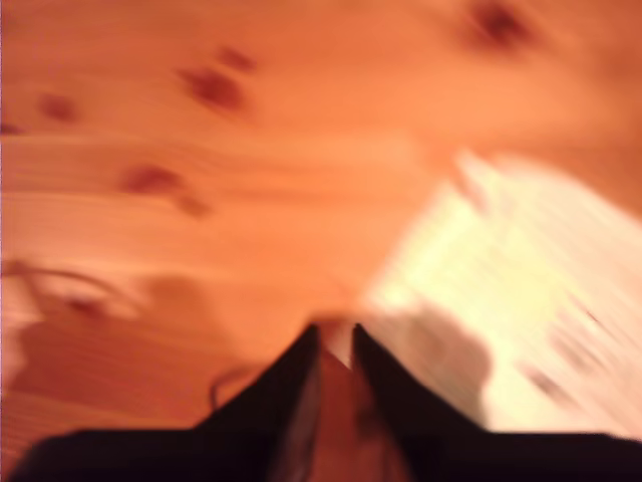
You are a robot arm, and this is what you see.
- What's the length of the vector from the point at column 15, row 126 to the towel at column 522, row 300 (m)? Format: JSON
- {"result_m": 0.396}
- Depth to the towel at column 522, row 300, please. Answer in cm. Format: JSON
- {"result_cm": 24.9}
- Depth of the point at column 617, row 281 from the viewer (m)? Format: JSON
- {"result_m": 0.239}
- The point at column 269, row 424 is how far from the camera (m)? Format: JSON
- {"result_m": 0.080}
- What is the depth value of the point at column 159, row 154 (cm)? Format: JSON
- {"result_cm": 32.9}
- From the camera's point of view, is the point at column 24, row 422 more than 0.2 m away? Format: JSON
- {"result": true}
